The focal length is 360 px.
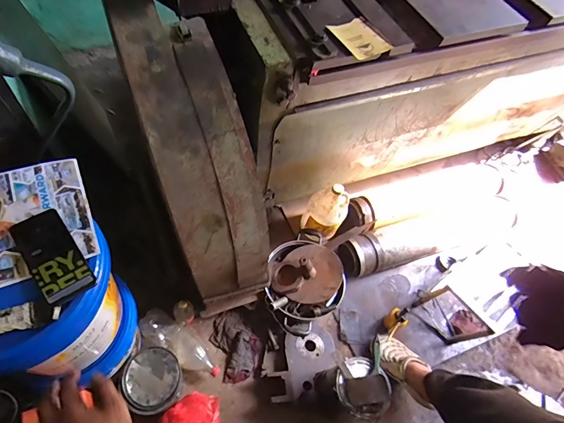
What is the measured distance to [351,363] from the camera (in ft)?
3.647

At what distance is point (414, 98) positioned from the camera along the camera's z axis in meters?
1.225

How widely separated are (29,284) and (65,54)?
201.1 centimetres

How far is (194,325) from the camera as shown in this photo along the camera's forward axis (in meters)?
1.268

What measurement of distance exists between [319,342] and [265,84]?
2.975ft

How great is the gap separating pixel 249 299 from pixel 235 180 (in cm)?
62.4

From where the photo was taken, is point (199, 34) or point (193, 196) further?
point (199, 34)

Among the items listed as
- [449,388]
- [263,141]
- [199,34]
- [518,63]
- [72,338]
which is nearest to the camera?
[72,338]

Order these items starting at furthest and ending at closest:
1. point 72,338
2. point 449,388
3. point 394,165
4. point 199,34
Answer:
point 394,165 > point 199,34 > point 449,388 > point 72,338

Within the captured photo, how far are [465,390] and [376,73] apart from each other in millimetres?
811

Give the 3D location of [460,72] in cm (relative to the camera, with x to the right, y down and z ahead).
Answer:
(56.5, -44.5, 120.2)

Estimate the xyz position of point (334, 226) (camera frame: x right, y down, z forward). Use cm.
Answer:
(20.2, 5.8, 144.1)

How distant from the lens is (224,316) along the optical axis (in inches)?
50.97

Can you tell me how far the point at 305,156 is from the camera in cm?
125.4

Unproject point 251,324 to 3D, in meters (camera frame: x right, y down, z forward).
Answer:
(-0.114, 0.418, 1.311)

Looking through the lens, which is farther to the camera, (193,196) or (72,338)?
(193,196)

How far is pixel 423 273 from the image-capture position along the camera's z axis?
1.575 m

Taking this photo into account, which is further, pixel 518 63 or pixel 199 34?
pixel 518 63

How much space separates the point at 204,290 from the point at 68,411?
2.210 ft

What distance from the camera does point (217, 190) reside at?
79.7cm

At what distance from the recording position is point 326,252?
4.597 feet

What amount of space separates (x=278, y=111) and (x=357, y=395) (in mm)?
843

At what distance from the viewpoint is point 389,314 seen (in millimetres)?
1410
